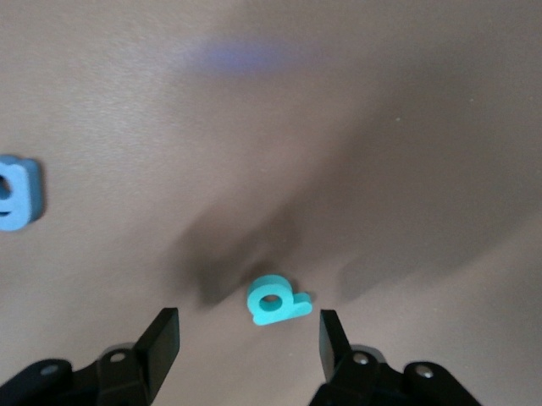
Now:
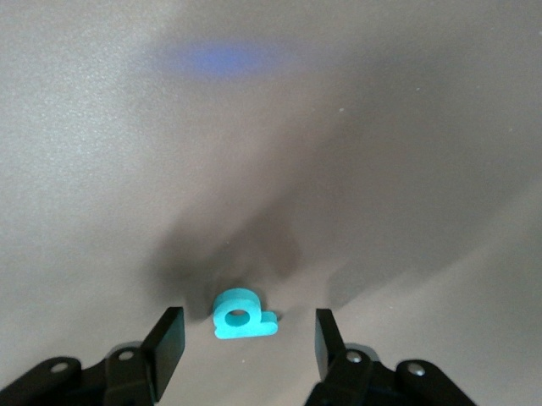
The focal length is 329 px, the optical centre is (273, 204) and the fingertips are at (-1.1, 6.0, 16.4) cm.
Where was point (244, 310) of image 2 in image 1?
[276, 295]
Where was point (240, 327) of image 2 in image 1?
[276, 312]
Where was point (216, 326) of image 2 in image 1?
[251, 312]
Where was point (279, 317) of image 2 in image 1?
[312, 297]
